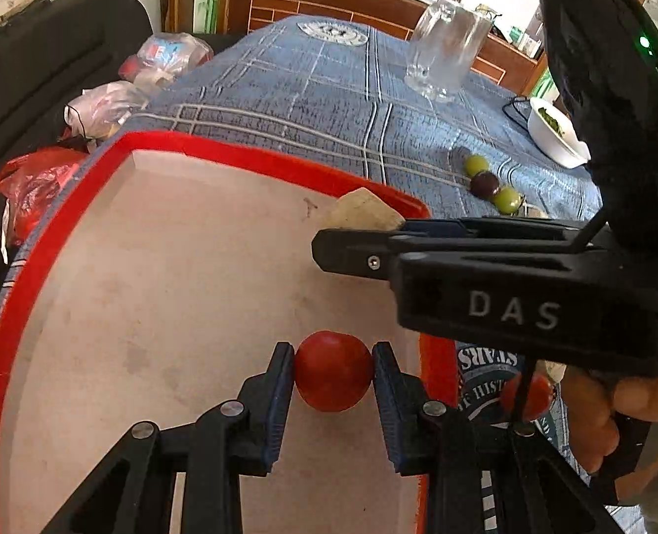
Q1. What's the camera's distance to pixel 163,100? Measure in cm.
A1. 21.5 cm or so.

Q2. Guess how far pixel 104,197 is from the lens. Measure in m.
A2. Estimated at 0.141 m.

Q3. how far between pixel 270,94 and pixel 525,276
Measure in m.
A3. It comes to 0.241 m.

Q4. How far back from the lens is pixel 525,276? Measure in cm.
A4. That's 4.8 cm.

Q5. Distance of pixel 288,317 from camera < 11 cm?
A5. no

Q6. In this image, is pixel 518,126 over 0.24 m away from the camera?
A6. yes

